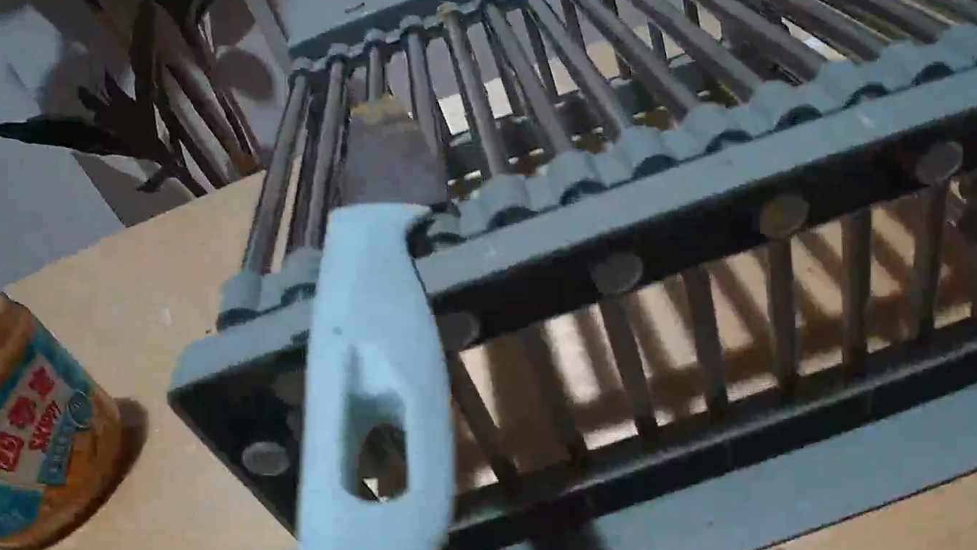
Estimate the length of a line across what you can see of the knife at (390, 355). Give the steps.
Actual size ≈ 2.0 cm
Endpoints: (308, 349), (444, 359)
Size in pixels = sqrt((444 - 308)^2 + (359 - 349)^2) = 136 px
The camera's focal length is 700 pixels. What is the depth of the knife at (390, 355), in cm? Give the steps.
Distance = focal length * actual size / size in pixels = 700 * 2.0 / 136 = 10.3 cm
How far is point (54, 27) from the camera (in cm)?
123.9
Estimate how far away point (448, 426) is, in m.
0.09
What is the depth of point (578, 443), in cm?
18.1
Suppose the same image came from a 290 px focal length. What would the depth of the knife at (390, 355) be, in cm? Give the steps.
Distance = focal length * actual size / size in pixels = 290 * 2.0 / 136 = 4.3 cm
